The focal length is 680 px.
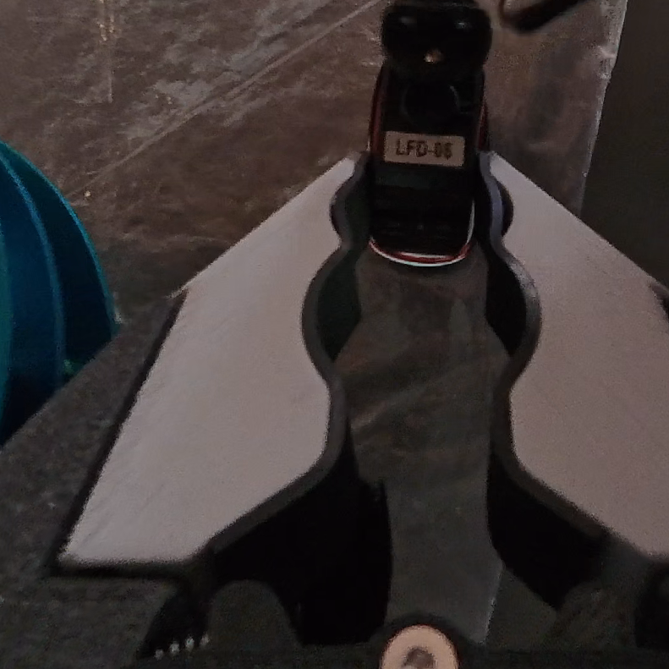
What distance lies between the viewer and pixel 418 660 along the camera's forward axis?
5.8cm

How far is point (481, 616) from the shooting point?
0.486 ft

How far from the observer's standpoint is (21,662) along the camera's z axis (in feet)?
0.212

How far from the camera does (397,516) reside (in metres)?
0.154

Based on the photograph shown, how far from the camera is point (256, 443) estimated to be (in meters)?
0.078

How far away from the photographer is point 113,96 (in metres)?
0.185

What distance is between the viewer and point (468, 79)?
120 millimetres

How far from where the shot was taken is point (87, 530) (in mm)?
73

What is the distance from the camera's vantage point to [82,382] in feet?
0.290
